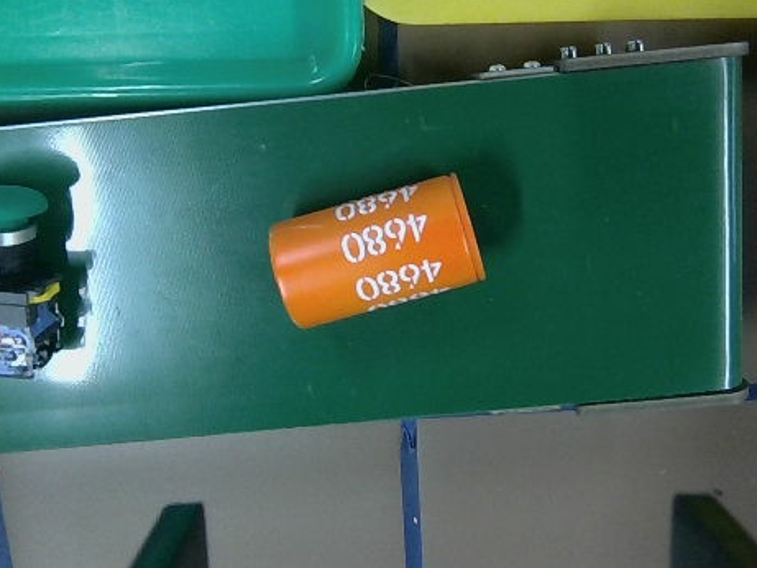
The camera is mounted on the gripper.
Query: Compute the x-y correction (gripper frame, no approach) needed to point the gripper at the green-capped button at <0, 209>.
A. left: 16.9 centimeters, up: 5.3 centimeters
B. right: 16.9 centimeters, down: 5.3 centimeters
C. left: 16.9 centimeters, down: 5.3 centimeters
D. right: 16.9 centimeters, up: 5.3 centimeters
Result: A
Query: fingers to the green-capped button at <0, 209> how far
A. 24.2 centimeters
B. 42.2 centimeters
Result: A
